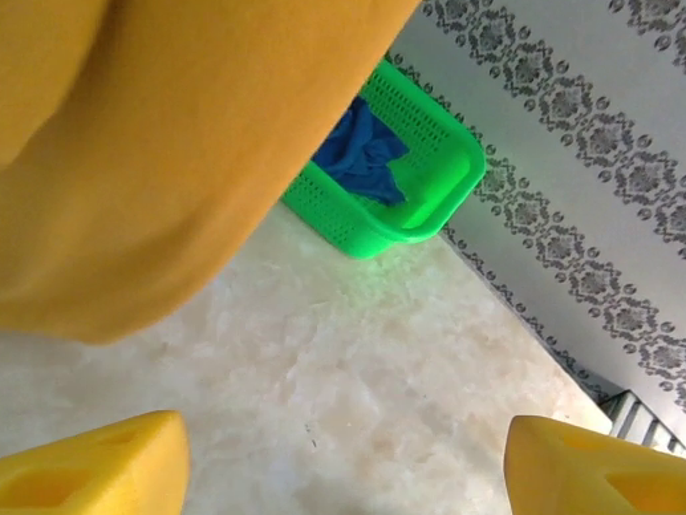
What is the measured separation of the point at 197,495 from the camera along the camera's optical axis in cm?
39.4

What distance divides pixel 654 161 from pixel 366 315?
0.35 meters

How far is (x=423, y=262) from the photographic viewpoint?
0.65m

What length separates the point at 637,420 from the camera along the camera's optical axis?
645mm

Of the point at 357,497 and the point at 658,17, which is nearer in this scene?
the point at 357,497

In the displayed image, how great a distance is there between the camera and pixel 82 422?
15.32 inches

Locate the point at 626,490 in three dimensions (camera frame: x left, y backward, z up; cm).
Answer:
(-3.9, -7.2, -3.2)

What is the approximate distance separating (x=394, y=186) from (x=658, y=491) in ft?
2.06

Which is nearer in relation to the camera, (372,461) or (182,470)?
(182,470)

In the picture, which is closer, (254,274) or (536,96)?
(254,274)

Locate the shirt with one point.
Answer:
(126, 112)

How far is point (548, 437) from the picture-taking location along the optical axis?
8.1cm

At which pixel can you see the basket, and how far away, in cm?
(431,187), 68.8 cm

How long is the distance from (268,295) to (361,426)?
0.15m

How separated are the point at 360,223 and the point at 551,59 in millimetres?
292

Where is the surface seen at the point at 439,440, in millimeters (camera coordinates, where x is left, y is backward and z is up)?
(-95, -511, -178)

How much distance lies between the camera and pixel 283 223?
586mm

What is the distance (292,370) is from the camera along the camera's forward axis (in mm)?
487

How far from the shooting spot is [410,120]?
0.70 metres
